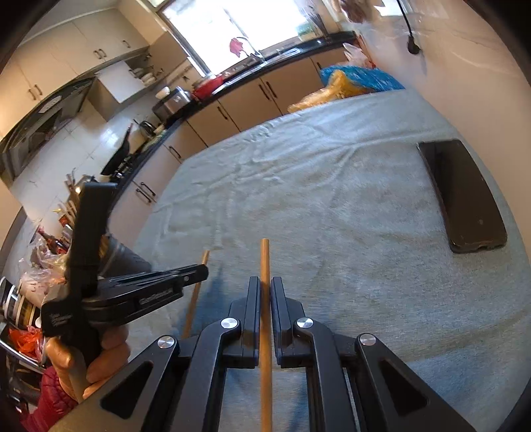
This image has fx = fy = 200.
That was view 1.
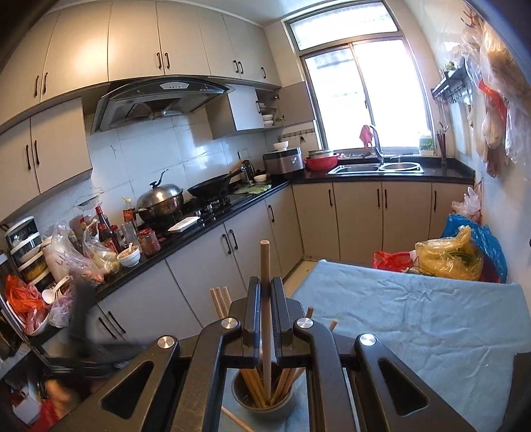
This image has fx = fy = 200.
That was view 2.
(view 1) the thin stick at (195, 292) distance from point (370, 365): 219 mm
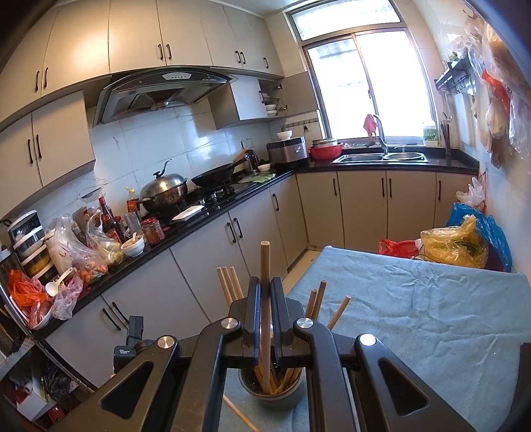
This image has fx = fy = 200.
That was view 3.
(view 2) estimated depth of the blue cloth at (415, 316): 319 mm
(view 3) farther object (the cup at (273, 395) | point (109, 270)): Point (109, 270)
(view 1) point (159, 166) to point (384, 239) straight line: 1397 mm
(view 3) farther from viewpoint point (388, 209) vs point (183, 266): Point (388, 209)
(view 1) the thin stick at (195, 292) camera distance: 233 mm
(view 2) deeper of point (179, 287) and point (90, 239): Point (179, 287)
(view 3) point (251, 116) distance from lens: 1513 mm
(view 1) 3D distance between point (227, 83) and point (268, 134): 1441 mm
